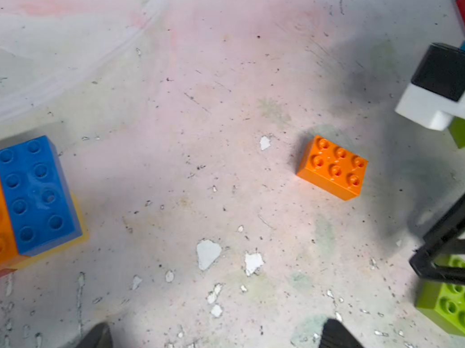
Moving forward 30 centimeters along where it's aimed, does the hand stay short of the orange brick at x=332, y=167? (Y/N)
N.

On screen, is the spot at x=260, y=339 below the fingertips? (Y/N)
Y.

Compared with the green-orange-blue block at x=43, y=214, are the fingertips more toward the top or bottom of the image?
Bottom.

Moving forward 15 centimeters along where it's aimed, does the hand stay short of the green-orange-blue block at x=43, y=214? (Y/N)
N.

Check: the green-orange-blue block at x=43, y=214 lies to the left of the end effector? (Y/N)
Y.

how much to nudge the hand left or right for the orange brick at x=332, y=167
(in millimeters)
Right 91 millimeters.

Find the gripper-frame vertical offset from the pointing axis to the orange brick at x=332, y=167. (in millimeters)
Down 29 millimeters.

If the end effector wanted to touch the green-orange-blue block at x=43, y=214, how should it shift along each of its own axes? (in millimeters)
Left 105 millimeters / down 25 millimeters / forward 85 millimeters.

